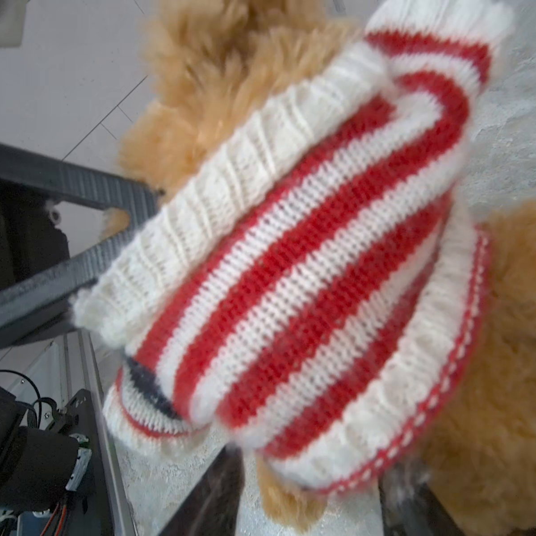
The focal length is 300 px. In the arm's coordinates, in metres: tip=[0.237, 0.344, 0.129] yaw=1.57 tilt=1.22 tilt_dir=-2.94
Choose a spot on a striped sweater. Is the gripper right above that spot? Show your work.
Striped sweater: pixel (289, 306)
Spot straight below the gripper: (300, 461)
Error right in the image ≈ 0.025 m (measured in the arm's xy plane; from this camera angle, the point appears left of the landing spot)
Error up in the image ≈ 0.013 m
Image right, in the arm's axes = (cos(yaw), sin(yaw)) = (cos(1.57), sin(1.57)) = (0.001, 1.000)
Image up, in the arm's axes = (-sin(yaw), cos(yaw)) = (-1.000, 0.001)
Move = error right * image right + error up * image up = 0.025 * (0.001, 1.000) + 0.013 * (-1.000, 0.001) = (-0.013, 0.025) m
Target = tip + move = (0.237, 0.344) + (-0.013, 0.025) = (0.224, 0.369) m
Distance to move = sqrt((-0.013)^2 + 0.025^2) = 0.028 m
Lined up (within 0.02 m)? 0.028 >= 0.02, so no
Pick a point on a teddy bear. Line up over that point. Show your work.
Teddy bear: pixel (321, 315)
Spot straight below the gripper: (300, 461)
Error right in the image ≈ 0.031 m
Error up in the image ≈ 0.012 m
Image right, in the arm's axes = (cos(yaw), sin(yaw)) = (cos(1.57), sin(1.57)) = (0.001, 1.000)
Image up, in the arm's axes = (-sin(yaw), cos(yaw)) = (-1.000, 0.001)
Move = error right * image right + error up * image up = 0.031 * (0.001, 1.000) + 0.012 * (-1.000, 0.001) = (-0.012, 0.031) m
Target = tip + move = (0.237, 0.344) + (-0.012, 0.031) = (0.225, 0.375) m
Distance to move = sqrt((-0.012)^2 + 0.031^2) = 0.033 m
Lined up before the move (within 0.02 m)? 0.033 >= 0.02, so no
